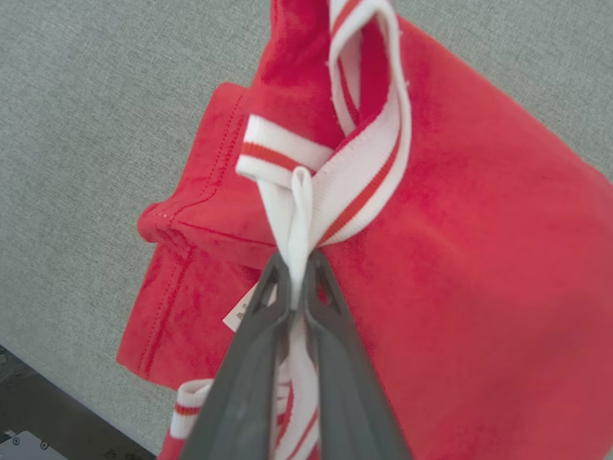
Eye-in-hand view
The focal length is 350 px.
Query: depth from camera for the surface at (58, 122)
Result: around 18.7 cm
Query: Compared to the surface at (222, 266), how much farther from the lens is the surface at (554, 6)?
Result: around 2.7 cm
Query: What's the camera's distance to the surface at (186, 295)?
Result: around 17.2 cm
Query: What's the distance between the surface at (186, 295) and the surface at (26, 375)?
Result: around 39.0 cm
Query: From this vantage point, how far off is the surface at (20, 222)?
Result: around 19.0 cm
